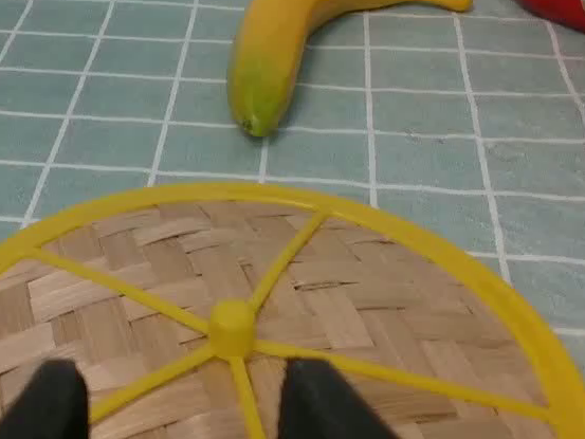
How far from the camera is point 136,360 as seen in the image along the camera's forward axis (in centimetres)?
28.3

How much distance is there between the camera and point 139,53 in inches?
18.85

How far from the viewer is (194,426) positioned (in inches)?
10.46

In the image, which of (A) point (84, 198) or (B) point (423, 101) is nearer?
(A) point (84, 198)

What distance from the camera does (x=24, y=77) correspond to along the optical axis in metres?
0.457

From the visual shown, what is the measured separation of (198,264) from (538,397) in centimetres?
11.2

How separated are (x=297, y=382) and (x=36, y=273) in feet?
0.759

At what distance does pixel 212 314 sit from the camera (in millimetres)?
288

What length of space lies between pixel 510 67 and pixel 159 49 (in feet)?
0.566

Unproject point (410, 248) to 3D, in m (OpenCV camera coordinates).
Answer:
(0.041, 0.010, 0.346)

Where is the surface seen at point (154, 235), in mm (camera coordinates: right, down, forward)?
(-49, 6, 337)

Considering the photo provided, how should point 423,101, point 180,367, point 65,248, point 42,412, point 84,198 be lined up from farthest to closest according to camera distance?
1. point 423,101
2. point 84,198
3. point 65,248
4. point 180,367
5. point 42,412

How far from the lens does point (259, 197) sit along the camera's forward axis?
1.188ft

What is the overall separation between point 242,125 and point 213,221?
0.277ft

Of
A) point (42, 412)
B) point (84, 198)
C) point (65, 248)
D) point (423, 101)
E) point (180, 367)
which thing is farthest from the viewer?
point (423, 101)

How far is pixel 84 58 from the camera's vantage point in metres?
0.474

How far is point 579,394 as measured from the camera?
302mm

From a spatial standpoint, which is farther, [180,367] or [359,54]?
[359,54]

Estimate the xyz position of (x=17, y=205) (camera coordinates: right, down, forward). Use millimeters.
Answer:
(-112, -5, 380)

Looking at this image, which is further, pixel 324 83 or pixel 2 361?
pixel 324 83

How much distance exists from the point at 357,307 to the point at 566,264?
10.0 centimetres

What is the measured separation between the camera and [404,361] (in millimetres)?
294
